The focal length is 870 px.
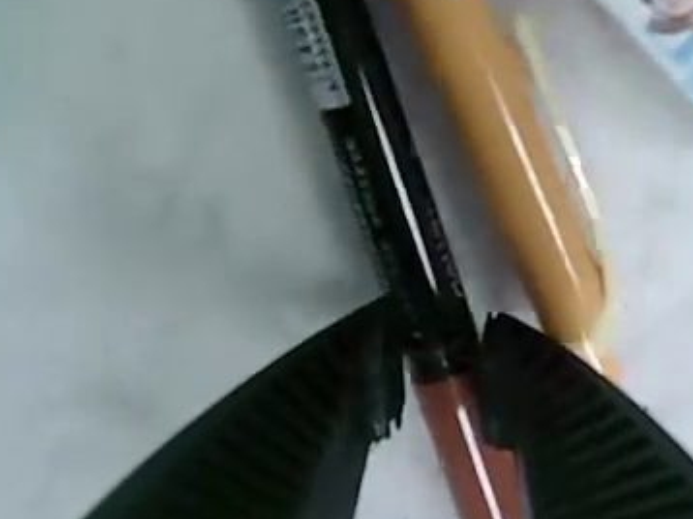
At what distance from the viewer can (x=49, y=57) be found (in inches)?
4.70

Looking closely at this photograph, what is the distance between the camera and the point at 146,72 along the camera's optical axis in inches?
4.70

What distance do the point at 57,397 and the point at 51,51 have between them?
50 millimetres

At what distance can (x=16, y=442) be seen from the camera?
0.453ft

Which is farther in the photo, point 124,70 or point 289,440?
point 124,70

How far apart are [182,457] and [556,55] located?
6.9 cm

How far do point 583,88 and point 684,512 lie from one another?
60mm

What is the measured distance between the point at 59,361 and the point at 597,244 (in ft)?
0.258

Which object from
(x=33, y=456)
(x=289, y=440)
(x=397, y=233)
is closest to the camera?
(x=289, y=440)

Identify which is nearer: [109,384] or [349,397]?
[349,397]

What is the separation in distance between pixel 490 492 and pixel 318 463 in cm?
4.4

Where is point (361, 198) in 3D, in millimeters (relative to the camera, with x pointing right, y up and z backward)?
(2, 8, -117)

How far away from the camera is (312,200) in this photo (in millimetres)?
124

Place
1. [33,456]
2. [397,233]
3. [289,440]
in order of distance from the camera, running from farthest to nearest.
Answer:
[33,456]
[397,233]
[289,440]

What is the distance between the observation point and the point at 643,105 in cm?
11.7

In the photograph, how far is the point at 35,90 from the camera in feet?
0.396

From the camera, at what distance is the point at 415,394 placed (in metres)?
0.131

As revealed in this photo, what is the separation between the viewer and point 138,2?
0.382ft

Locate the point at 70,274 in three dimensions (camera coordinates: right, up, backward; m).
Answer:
(-0.038, -0.002, -0.129)

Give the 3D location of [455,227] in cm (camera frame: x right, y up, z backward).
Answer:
(1.6, 0.5, -12.4)

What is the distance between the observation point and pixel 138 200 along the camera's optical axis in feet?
0.411
